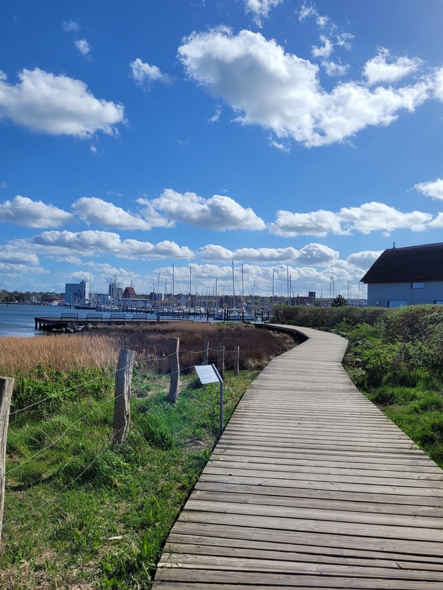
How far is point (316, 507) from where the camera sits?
3844 millimetres

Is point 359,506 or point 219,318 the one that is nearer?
point 359,506

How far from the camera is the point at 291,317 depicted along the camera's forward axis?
137 ft

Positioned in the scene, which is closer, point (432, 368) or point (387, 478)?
point (387, 478)

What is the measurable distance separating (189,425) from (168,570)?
420cm

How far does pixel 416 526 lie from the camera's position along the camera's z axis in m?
3.54

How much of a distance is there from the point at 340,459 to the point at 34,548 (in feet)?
10.9

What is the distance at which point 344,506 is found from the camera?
3.90 meters

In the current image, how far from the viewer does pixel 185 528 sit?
11.4 feet

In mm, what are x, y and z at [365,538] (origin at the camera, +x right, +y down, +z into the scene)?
(1116, 1894, 3348)

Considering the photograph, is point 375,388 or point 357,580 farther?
point 375,388

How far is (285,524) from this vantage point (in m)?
3.53

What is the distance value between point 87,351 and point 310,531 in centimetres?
1079

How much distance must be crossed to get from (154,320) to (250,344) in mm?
32459

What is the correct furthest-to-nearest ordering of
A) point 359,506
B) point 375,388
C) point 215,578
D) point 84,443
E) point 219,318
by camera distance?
1. point 219,318
2. point 375,388
3. point 84,443
4. point 359,506
5. point 215,578

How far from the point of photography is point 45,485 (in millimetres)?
4941

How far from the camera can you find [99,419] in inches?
272

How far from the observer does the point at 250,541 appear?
10.8ft

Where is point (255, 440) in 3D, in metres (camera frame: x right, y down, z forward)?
(0.46, 1.95, 5.77)

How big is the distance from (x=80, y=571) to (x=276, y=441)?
3.03m

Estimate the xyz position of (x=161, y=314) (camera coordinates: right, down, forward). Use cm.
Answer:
(-1081, 343, 7706)

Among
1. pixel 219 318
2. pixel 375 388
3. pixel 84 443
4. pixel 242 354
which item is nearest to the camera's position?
pixel 84 443

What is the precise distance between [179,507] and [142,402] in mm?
3813
